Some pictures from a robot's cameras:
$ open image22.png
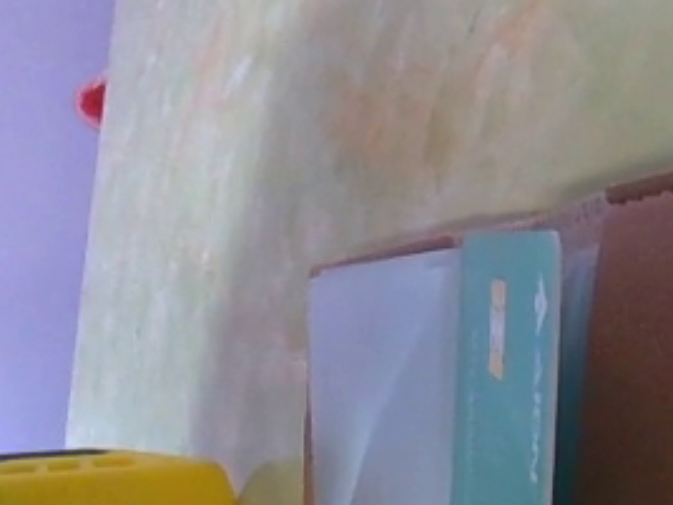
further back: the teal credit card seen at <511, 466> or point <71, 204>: Point <71, 204>
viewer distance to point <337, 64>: 9.3 inches
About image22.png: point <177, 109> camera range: 15.8 inches
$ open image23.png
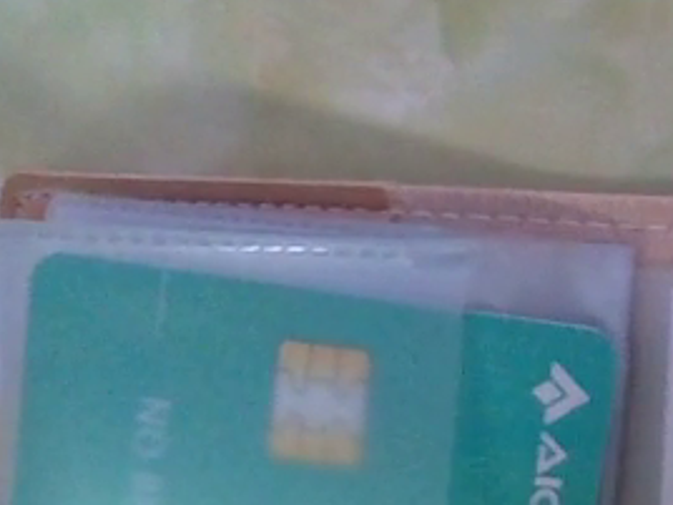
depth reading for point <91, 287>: 4.0 inches
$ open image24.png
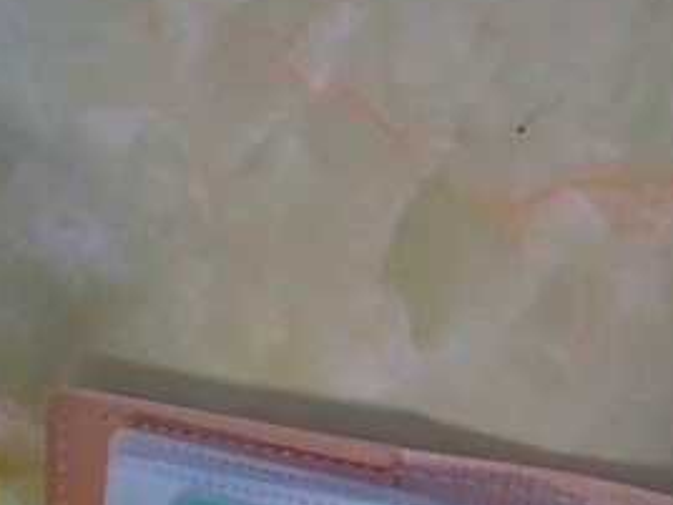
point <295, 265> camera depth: 5.2 inches
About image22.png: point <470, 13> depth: 6.9 inches
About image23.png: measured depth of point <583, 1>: 3.8 inches
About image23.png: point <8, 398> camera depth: 4.1 inches
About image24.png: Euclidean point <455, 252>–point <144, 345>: 2.0 inches
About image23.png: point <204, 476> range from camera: 3.8 inches
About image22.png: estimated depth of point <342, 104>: 9.0 inches
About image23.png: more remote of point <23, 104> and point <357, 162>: Point <23, 104>
